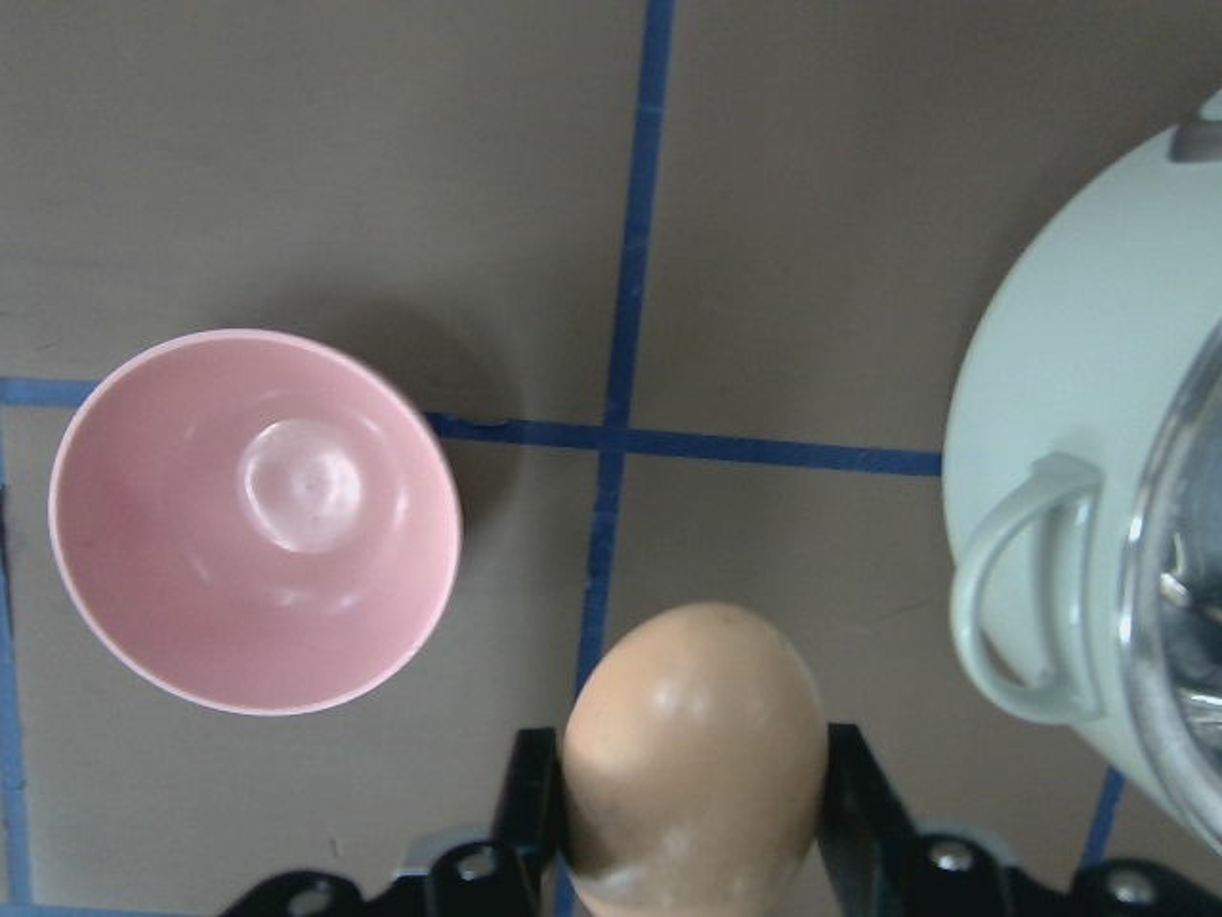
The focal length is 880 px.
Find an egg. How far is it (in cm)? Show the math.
Pixel: (694, 753)
Edge pixels: (562, 759), (825, 759)
Size in the image = 825 − 562 = 263 px
Physical size ≈ 4.2 cm
Distance from the camera = focal length × physical size / size in the image = 880 × 4.2 / 263 = 14.1 cm
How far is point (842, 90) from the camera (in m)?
0.313
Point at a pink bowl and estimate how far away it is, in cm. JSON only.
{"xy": [256, 516], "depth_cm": 33.8}
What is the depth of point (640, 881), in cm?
13.3
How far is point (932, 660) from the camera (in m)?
0.374
